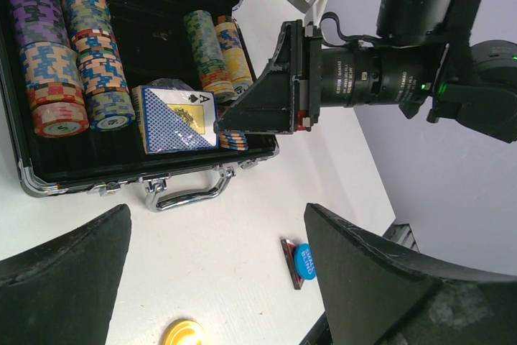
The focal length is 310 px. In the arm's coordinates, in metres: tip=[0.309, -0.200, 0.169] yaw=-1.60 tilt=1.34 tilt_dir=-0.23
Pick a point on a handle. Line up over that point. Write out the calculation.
Handle: pixel (157, 205)
Spot straight below the gripper: (96, 249)
Error right in the picture ≈ 0.051 m
Error up in the picture ≈ 0.047 m
Picture right, in the arm's axes = (cos(yaw), sin(yaw)) = (cos(-1.60), sin(-1.60)) = (-0.029, -1.000)
Picture up, in the arm's axes = (-sin(yaw), cos(yaw)) = (1.000, -0.029)
Move = error right × picture right + error up × picture up = 0.051 × (-0.029, -1.000) + 0.047 × (1.000, -0.029) = (0.046, -0.052) m
New position = tip + move = (0.309, -0.200) + (0.046, -0.052) = (0.355, -0.252) m
Length of the move = √(0.046² + (-0.052)²) = 0.069 m
Lined up before moving (within 0.02 m)? 0.069 ≥ 0.02, so no
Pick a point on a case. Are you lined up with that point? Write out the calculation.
Case: pixel (91, 162)
Spot straight below the gripper: (96, 249)
Error right in the picture ≈ -0.024 m
Error up in the picture ≈ 0.065 m
Picture right, in the arm's axes = (cos(yaw), sin(yaw)) = (cos(-1.60), sin(-1.60)) = (-0.029, -1.000)
Picture up, in the arm's axes = (-sin(yaw), cos(yaw)) = (1.000, -0.029)
Move = error right × picture right + error up × picture up = -0.024 × (-0.029, -1.000) + 0.065 × (1.000, -0.029) = (0.066, 0.022) m
New position = tip + move = (0.309, -0.200) + (0.066, 0.022) = (0.375, -0.178) m
Length of the move = √(0.066² + 0.022²) = 0.070 m
Lined up (within 0.02 m)? 0.070 ≥ 0.02, so no
